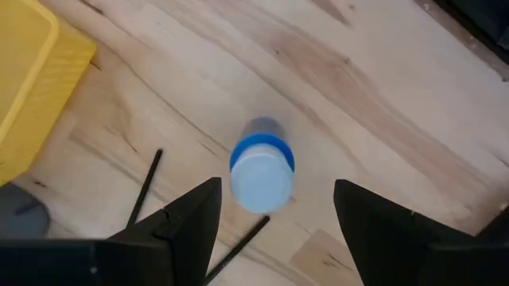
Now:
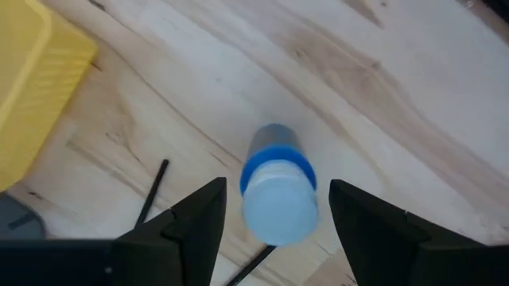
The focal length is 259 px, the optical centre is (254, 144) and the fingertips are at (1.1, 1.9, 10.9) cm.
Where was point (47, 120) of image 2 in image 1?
[51, 114]
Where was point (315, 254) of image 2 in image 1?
[298, 234]
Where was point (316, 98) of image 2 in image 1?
[295, 91]
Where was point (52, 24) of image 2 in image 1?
[57, 28]
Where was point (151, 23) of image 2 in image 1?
[145, 26]
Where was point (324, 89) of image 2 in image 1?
[302, 84]
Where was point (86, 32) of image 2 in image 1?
[86, 35]
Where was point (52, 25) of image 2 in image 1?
[58, 28]
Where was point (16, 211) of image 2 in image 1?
[21, 199]
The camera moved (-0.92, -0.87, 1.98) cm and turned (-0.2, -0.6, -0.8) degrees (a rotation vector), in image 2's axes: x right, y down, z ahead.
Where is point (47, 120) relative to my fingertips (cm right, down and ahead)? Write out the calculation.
Same point in image 1: (51, 114)
Lens distortion: small
Corrected for the turn = (51, 114) rotated by (0.2, 0.6, 0.8) degrees = (56, 111)
Shift in x = 56 − 47 = 9 px, too small to triangulate
Depth ≈ 17.3 cm
Right of the camera ≈ -14.0 cm
Down from the camera ≈ -1.6 cm
From the fingertips = (right, down, depth) − fingertips = (-14.0, -1.6, 17.3) − (1.1, 1.9, 10.9) = (-15.1, -3.5, 6.4) cm
Between the fingers? no
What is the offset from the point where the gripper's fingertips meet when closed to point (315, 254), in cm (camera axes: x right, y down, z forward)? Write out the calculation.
Same point in image 1: (298, 234)
Lens distortion: small
Corrected for the turn = (298, 234) rotated by (0.2, 0.6, 0.8) degrees = (299, 234)
Shift in y = 234 − 254 = -20 px
Pixels from centre = 234 − 144 = 90 px
Depth = (focal length × move down − pixels from centre × move ahead) ÷ shift = (259 × (-0.87) − 90 × 1.98) ÷ (-20) = (-225.33 − 178.2) ÷ (-20) = -403.53 ÷ (-20) = 20.2 cm
Right of the camera = (x − centre x) × depth ÷ focal length = (315 − 254) × 20.2 ÷ 259 = 4.8 cm
Down from the camera = (y − centre y) × depth ÷ focal length = (254 − 144) × 20.2 ÷ 259 = 8.6 cm
From the fingertips = (right, down, depth) − fingertips = (4.8, 8.6, 20.2) − (1.1, 1.9, 10.9) = (3.7, 6.7, 9.3) cm
Between the fingers? no
